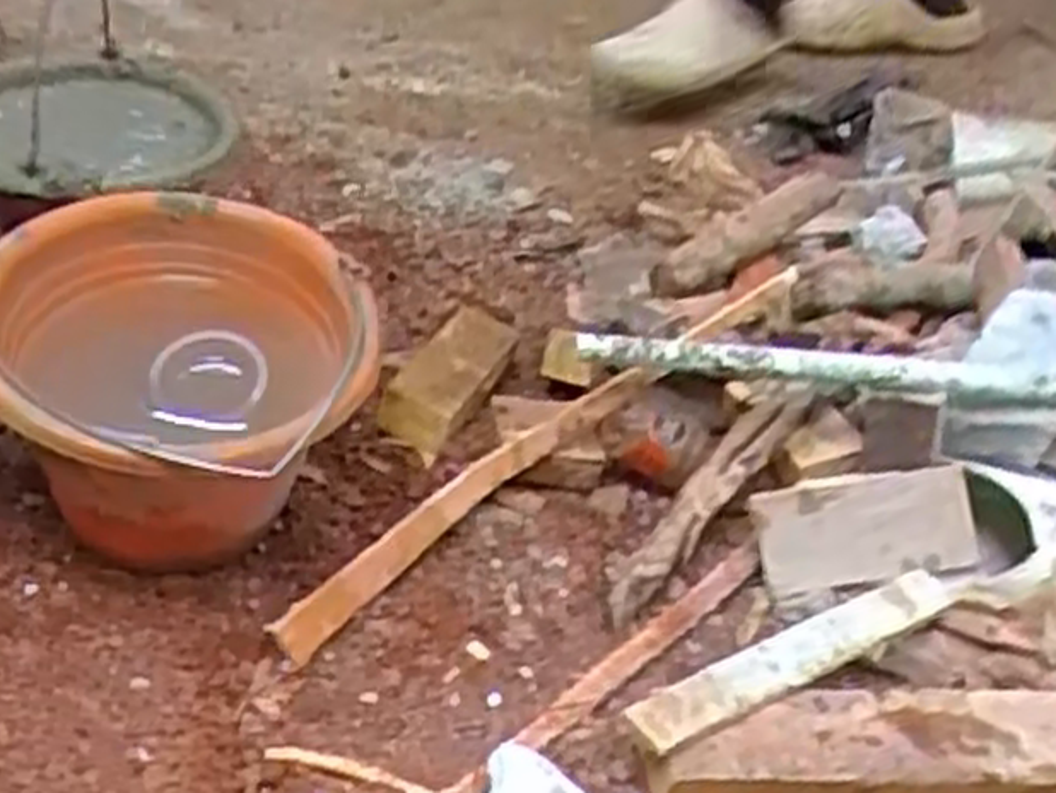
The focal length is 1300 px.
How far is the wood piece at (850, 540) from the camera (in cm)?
86.1
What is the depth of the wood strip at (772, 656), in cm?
76.2
